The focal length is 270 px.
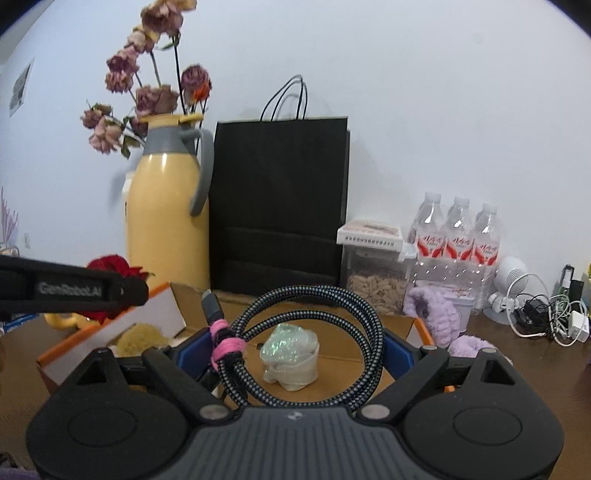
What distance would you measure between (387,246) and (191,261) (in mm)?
290

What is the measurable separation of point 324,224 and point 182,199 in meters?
0.223

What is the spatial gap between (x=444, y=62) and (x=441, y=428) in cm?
64.3

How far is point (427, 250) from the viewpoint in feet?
1.518

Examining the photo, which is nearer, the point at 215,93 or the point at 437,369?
the point at 437,369

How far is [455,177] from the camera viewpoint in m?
0.461

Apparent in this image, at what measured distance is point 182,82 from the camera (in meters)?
0.359

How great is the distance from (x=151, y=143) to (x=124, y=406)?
41.1cm

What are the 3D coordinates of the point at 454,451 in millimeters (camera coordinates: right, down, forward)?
(31, 36, 38)

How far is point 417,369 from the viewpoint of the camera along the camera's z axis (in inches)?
2.92

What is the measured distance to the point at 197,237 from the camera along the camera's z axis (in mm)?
393

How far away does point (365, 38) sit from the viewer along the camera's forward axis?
42.0cm

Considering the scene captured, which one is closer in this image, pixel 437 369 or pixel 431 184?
pixel 437 369

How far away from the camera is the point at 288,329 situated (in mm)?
283

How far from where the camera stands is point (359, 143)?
0.496 m

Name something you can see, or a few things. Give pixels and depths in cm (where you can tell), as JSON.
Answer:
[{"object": "coiled braided cable", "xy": [373, 345]}, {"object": "brown desk", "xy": [525, 373]}, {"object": "open cardboard box", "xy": [110, 332], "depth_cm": 23.4}, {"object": "purple fluffy cloth", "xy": [435, 314], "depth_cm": 32.6}, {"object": "black paper bag", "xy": [281, 199], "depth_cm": 45.6}]

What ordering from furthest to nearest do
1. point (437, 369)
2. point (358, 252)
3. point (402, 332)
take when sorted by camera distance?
point (358, 252) > point (402, 332) > point (437, 369)

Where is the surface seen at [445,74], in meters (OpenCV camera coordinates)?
(0.310, -0.398, 0.402)
